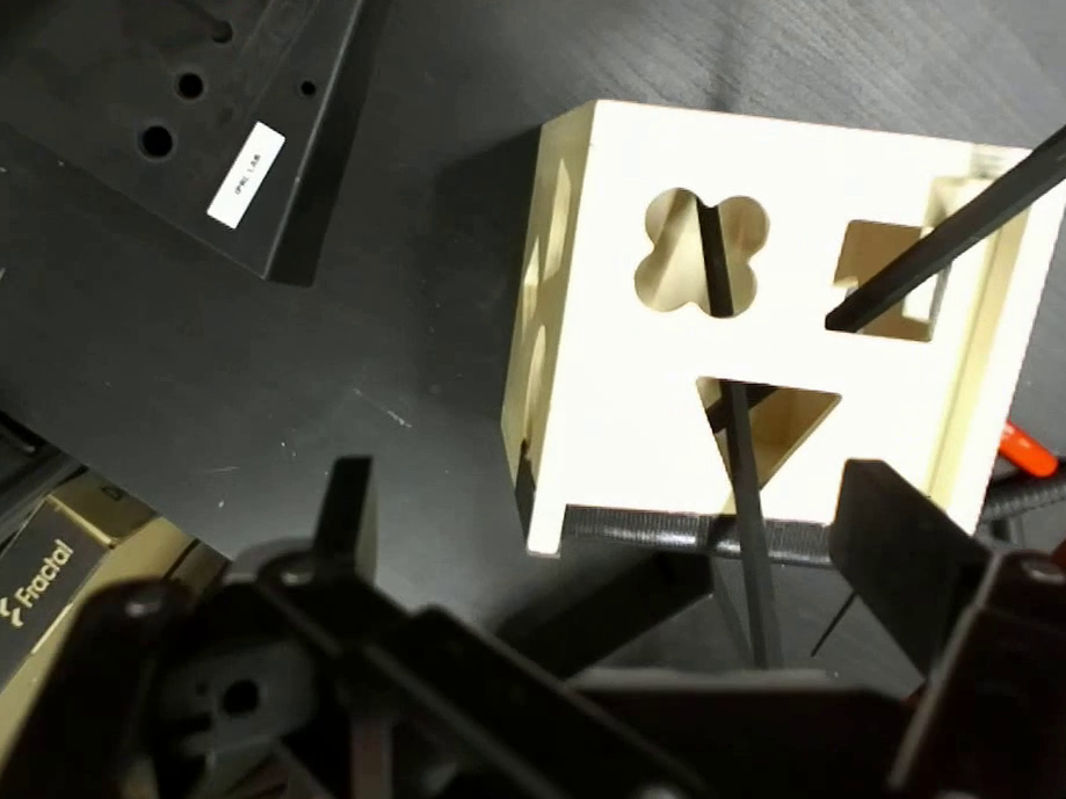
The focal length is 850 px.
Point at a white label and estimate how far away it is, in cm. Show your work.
Position in the image: (263, 145)
Opposite edges: (220, 222), (272, 129)
Span in pixels = √((272 − 220)² + (222 − 129)²) = 107 px
True span ≈ 4.2 cm
Depth = focal length × true span ÷ span in pixels = 850 × 4.2 ÷ 107 = 33.4 cm
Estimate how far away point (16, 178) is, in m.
0.379
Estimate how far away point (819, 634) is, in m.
0.433
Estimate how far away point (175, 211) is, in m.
0.335
